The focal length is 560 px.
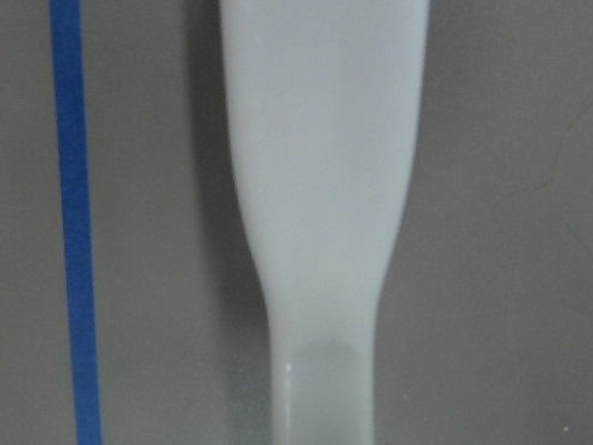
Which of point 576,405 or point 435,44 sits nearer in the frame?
point 435,44

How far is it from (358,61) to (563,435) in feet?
0.622

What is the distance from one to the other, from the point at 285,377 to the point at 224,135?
88 millimetres

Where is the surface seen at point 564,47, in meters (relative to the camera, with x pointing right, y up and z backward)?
(0.092, 0.060, -0.198)

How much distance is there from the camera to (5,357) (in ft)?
0.692

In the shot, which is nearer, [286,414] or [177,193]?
[286,414]

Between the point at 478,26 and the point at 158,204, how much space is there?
0.416 ft

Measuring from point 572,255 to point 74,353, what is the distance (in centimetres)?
19.6

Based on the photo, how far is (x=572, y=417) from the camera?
24.1 cm

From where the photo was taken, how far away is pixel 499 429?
0.786 feet

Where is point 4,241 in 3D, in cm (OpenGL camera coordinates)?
(-10.6, -0.7, -19.9)

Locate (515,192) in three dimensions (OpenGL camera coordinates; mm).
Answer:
(81, 11, -211)

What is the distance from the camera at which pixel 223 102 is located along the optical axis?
0.633 ft

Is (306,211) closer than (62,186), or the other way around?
(306,211)

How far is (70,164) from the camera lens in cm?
19.4

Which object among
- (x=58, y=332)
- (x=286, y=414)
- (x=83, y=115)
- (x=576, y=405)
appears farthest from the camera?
(x=576, y=405)

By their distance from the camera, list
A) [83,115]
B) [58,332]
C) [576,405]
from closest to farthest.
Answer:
[83,115], [58,332], [576,405]

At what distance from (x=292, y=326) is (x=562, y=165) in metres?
0.124

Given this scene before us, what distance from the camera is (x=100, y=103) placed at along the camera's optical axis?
18.9cm

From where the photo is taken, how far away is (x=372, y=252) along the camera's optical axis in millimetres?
157

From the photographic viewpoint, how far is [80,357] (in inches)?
8.42

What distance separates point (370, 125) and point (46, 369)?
0.156 m

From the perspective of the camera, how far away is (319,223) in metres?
0.152
